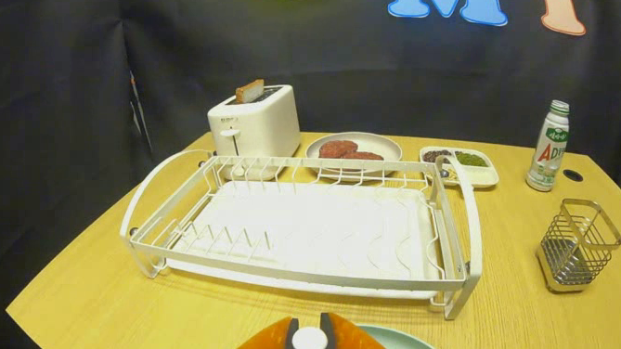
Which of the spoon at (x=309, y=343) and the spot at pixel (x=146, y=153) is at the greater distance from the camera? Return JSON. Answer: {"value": "spot at pixel (x=146, y=153)"}
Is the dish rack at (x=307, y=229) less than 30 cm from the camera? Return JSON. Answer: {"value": false}
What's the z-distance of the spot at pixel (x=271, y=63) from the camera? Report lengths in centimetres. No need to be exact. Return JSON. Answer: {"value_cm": 80}
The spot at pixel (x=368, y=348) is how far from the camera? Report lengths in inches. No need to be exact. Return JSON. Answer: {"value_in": 4}
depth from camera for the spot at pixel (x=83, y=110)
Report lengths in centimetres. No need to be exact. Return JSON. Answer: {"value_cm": 69}
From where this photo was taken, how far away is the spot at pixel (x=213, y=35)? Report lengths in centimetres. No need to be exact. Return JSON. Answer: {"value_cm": 78}
